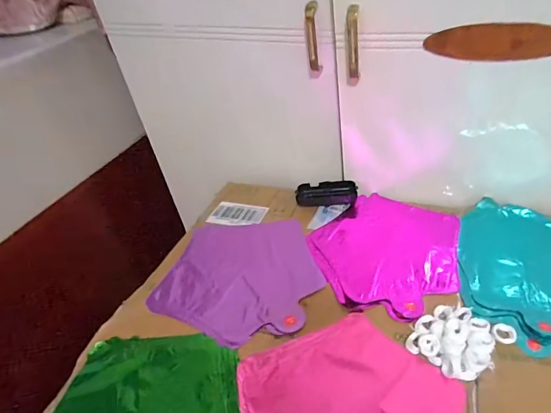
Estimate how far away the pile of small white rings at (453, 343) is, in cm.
48.3
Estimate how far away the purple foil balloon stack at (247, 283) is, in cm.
60.0
